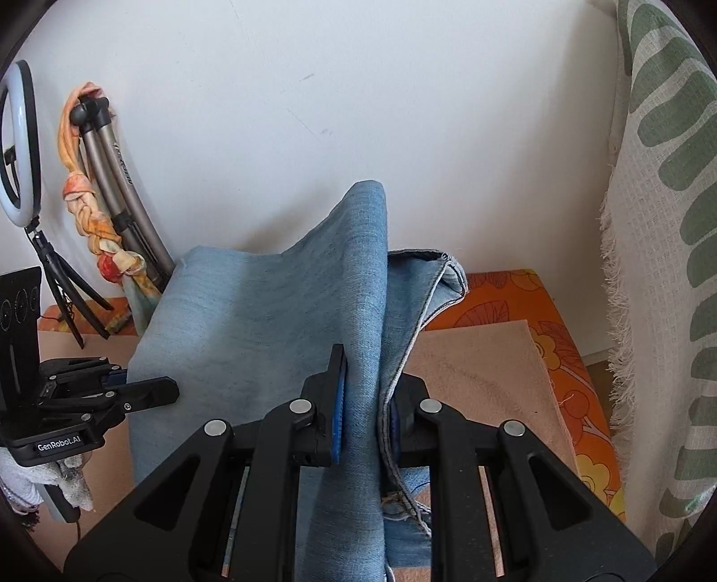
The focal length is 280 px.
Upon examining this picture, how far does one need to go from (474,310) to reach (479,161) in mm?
157

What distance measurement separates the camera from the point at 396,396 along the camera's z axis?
89mm

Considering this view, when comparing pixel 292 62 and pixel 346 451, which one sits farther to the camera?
pixel 292 62

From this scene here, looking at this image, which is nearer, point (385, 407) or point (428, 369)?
point (385, 407)

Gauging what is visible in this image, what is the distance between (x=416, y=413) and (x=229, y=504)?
62 mm

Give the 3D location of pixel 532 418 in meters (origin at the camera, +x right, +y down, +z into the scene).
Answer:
(0.148, 0.116, 0.184)

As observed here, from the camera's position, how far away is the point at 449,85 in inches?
7.33

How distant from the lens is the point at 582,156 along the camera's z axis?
8.28 inches

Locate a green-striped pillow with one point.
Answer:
[663, 223]

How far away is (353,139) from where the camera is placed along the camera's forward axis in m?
0.22

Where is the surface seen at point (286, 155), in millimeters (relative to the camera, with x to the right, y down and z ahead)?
(-69, -120, 232)

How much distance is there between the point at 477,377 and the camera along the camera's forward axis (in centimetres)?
22.5

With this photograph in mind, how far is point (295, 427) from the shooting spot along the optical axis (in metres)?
0.07

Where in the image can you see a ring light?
[17, 143]

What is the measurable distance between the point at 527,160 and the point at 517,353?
0.20 m

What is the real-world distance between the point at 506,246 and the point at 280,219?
0.856 ft

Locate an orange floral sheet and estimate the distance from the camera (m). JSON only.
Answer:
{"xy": [501, 295], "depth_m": 0.298}

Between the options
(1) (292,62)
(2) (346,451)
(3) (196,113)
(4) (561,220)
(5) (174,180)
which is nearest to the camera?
(2) (346,451)

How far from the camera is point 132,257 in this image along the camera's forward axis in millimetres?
203

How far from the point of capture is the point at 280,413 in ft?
0.24
